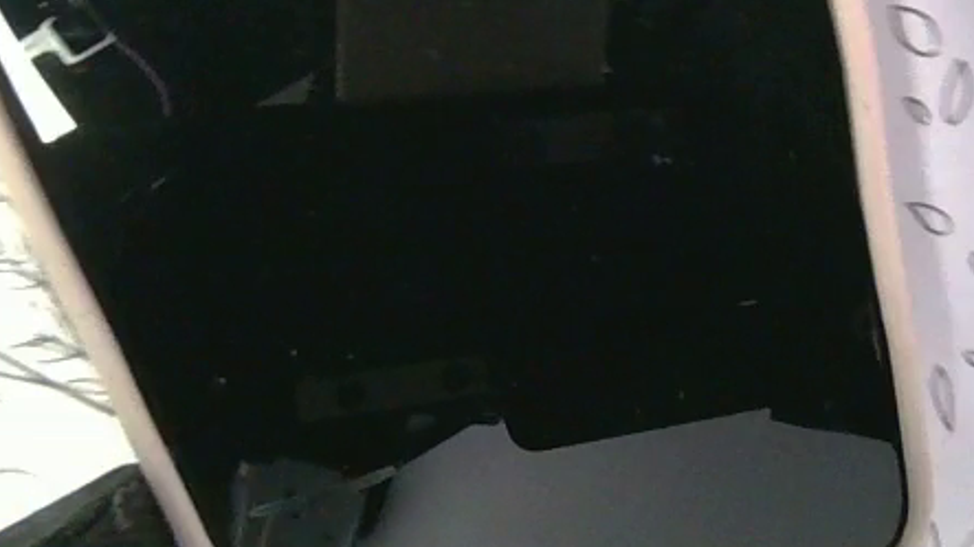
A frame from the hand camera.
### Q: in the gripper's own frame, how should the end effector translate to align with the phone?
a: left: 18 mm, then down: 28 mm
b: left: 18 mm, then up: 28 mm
b: left: 18 mm, then up: 28 mm

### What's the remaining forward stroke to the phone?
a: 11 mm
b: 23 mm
a: 11 mm

